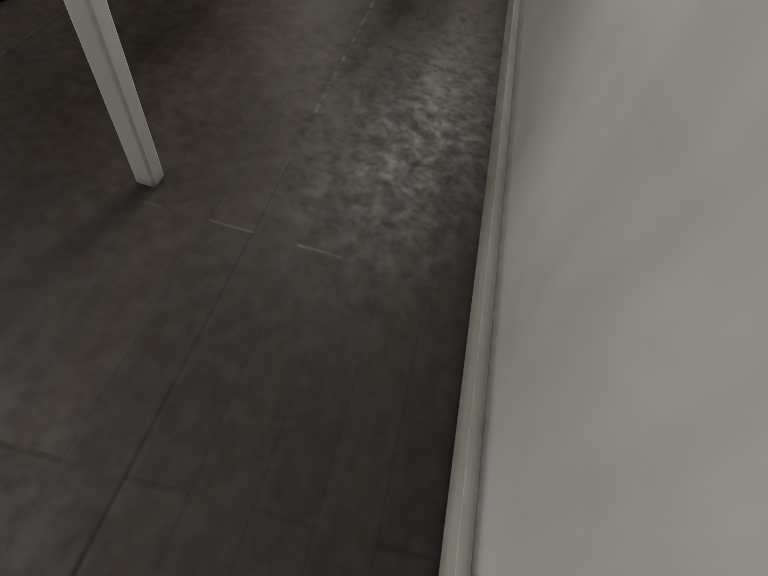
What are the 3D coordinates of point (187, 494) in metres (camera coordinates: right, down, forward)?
(-0.331, 0.348, 0.736)

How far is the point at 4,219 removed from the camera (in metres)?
0.957

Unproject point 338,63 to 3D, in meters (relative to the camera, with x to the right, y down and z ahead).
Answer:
(-0.156, -0.771, 1.499)

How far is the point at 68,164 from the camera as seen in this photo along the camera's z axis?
3.506ft

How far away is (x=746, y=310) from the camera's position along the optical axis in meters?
0.315

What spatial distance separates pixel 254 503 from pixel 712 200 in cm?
76.7

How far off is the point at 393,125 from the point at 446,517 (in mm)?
1093

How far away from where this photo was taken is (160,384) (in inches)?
32.50

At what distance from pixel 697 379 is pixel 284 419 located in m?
0.677

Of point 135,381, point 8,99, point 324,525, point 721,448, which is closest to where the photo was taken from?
point 721,448

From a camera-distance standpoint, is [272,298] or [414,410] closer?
[414,410]

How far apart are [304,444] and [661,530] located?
1.990 feet

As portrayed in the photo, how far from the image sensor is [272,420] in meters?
0.825

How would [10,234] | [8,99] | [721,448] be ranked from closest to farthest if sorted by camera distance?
[721,448] < [10,234] < [8,99]

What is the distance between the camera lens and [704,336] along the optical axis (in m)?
0.346

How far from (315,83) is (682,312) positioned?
1332mm

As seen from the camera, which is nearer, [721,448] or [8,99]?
[721,448]

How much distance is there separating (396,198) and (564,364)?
748 millimetres

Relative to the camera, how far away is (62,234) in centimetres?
96.2

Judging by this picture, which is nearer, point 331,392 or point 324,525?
point 324,525

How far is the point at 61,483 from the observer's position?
0.715 metres

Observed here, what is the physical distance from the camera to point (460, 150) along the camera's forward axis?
135.7 cm

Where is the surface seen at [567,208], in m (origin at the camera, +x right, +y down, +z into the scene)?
(0.293, -0.127, 0.697)
